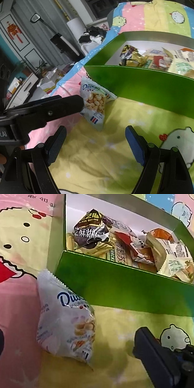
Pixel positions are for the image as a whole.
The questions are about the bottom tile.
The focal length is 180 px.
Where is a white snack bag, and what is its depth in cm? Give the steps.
Position in the image: (65, 320)
Endpoints: (39, 315), (94, 316)
Apparent span = √((94 - 39)² + (316 - 315)²) = 55 px
Actual span ≈ 4.4 cm
Distance from the camera = focal length · actual span / apparent span = 180 · 4.4 / 55 = 14.4 cm
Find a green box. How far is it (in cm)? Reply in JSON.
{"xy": [132, 291], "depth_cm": 18.2}
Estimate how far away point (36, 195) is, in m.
0.29
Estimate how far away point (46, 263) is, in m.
0.21
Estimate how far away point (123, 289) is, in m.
0.18
